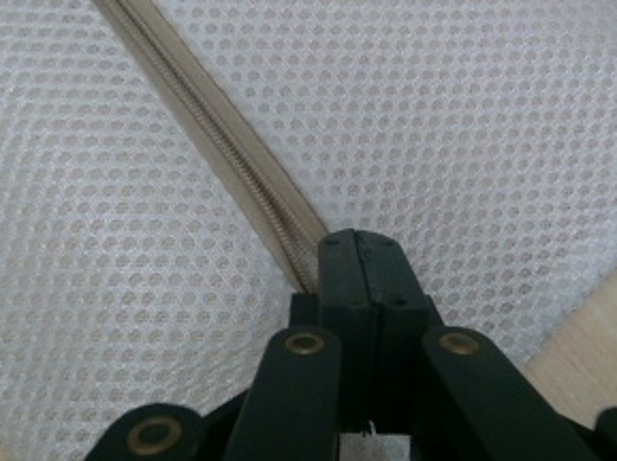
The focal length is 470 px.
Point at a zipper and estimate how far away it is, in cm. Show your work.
Pixel: (216, 137)
Endpoints: (195, 141), (238, 111)
Size in pixels = √((238 − 195)² + (141 − 111)²) = 52 px
Physical size ≈ 1.4 cm
Depth = focal length × physical size ÷ size in pixels = 470 × 1.4 ÷ 52 = 12.7 cm
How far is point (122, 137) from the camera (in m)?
0.121
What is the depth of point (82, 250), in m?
0.104
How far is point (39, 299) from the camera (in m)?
0.110
